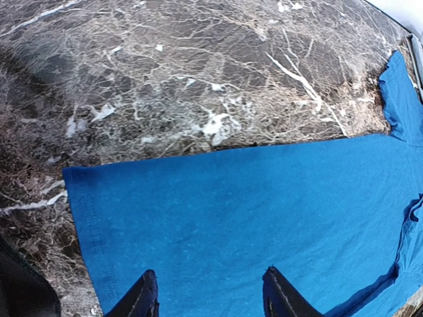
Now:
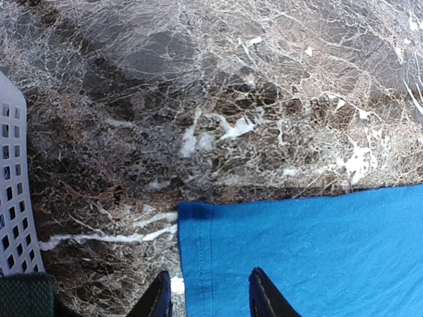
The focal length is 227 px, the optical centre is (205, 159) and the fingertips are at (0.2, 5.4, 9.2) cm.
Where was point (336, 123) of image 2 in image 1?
[186, 97]
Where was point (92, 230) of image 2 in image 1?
[14, 202]
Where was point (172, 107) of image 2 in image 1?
[59, 105]
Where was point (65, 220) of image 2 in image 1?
out of view
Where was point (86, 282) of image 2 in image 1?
[15, 249]
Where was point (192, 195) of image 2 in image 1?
[75, 165]
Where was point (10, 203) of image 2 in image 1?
out of view
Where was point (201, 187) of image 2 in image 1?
[81, 158]
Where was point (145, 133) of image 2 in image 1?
[44, 125]
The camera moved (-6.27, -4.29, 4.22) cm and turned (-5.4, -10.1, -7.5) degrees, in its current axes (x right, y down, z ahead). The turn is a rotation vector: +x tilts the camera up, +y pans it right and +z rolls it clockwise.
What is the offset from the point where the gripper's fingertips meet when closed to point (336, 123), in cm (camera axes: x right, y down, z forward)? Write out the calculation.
Match in image 1: (186, 97)
Lens distortion: too large to triangulate
Depth by eye: about 13.2 cm
Right of the camera: about 8.6 cm
Down from the camera: about -2.4 cm
Offset = (right, down, depth) - fingertips = (8.6, -2.4, 13.2) - (0.2, 5.4, 9.2) = (8.4, -7.8, 4.0) cm
Between the fingers? no
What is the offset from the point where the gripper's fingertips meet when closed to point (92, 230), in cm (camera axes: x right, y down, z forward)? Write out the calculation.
Match in image 1: (14, 202)
Lens distortion: large, but it mostly cancels out here
With the camera's turn undone = (14, 202) rotated by (5.4, 10.1, 7.5) degrees = (73, 157)
Parallax in y = 157 - 230 = -73 px
Pixels from centre = 157 - 159 = -2 px
Depth = (focal length * move down - pixels from centre * move ahead) / parallax = (227 * (-4.29) - (-2) * 4.22) / (-73) = (-973.83 - (-8.44)) / (-73) = -965.39 / (-73) = 13.2 cm
Right of the camera: about -7.5 cm
Down from the camera: about 4.7 cm
Offset = (right, down, depth) - fingertips = (-7.5, 4.7, 13.2) - (0.2, 5.4, 9.2) = (-7.7, -0.7, 4.0) cm
Between the fingers? no
